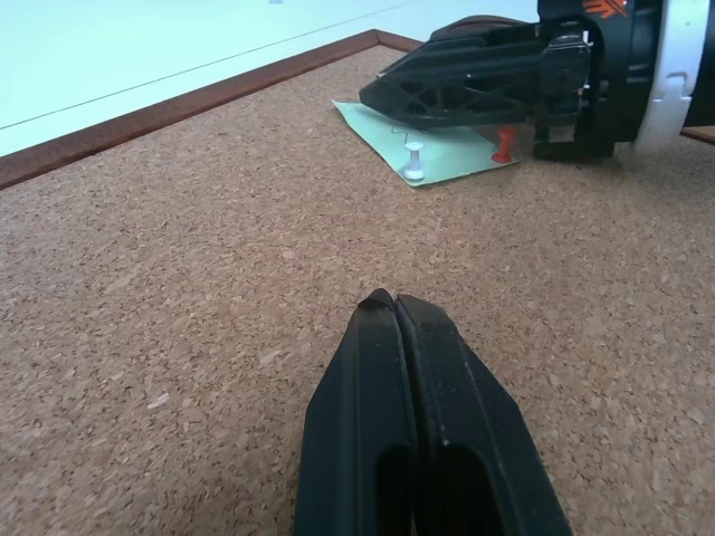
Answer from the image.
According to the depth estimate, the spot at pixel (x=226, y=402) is 0.10m from the camera.
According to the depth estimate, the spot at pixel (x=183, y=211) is 0.14m from the camera.
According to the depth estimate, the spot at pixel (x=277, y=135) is 0.18m from the camera.
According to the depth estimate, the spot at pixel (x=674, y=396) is 0.10m from the camera.
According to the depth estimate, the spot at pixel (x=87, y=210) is 0.14m from the camera.
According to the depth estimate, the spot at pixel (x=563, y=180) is 0.17m from the camera.
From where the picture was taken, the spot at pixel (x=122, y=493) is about 0.08m away.
